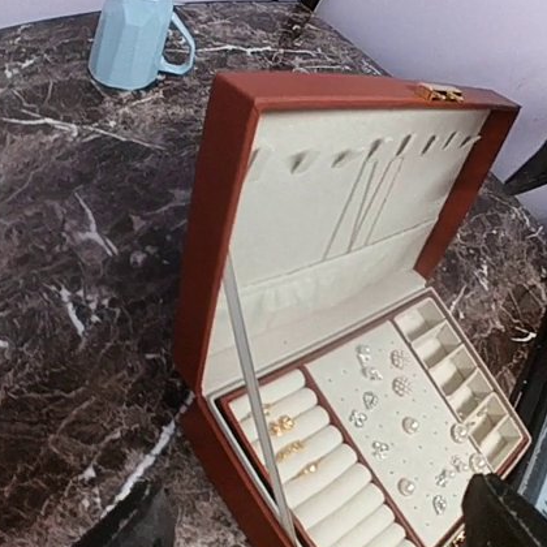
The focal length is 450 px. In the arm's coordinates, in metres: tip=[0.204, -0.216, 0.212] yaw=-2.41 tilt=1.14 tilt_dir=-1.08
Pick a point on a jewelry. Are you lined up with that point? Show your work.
Jewelry: at (412, 425)
Going straight down, the gripper lands at: (170, 534)
Error right in the image ≈ 0.141 m
Error up in the image ≈ 0.076 m
Image right, in the arm's axes = (cos(yaw), sin(yaw)) = (cos(-2.41), sin(-2.41)) = (-0.744, -0.668)
Image up, in the arm's axes = (-sin(yaw), cos(yaw)) = (0.668, -0.744)
Move = error right × image right + error up × image up = 0.141 × (-0.744, -0.668) + 0.076 × (0.668, -0.744) = (-0.054, -0.151) m
Goal = tip + move = (0.204, -0.216) + (-0.054, -0.151) = (0.150, -0.367) m
Length of the move = √((-0.054)² + (-0.151)²) = 0.160 m
Lined up (within 0.02 m)? 0.160 ≥ 0.02, so no
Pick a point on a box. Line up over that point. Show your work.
Box: at (339, 181)
Going straight down, the gripper lands at: (170, 534)
Error right in the image ≈ 0.034 m
Error up in the image ≈ 0.163 m
Image right, in the arm's axes = (cos(yaw), sin(yaw)) = (cos(-2.41), sin(-2.41)) = (-0.744, -0.668)
Image up, in the arm's axes = (-sin(yaw), cos(yaw)) = (0.668, -0.744)
Move = error right × image right + error up × image up = 0.034 × (-0.744, -0.668) + 0.163 × (0.668, -0.744) = (0.084, -0.144) m
Goal = tip + move = (0.204, -0.216) + (0.084, -0.144) = (0.288, -0.360) m
Length of the move = √(0.084² + (-0.144)²) = 0.167 m
Already lined up (within 0.02 m)? 0.167 ≥ 0.02, so no
